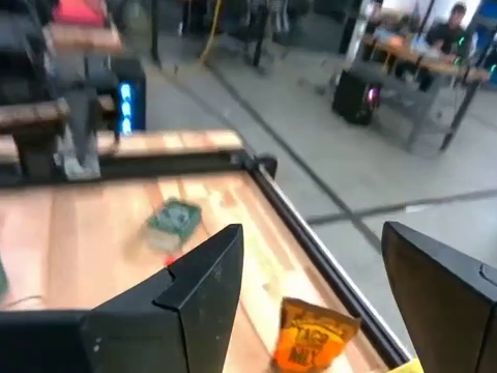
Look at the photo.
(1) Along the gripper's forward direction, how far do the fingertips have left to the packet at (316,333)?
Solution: 16.4 cm
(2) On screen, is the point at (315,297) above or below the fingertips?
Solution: below
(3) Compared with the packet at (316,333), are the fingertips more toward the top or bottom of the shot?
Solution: top
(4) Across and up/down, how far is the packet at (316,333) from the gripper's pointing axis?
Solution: right: 1.7 cm; down: 20.0 cm
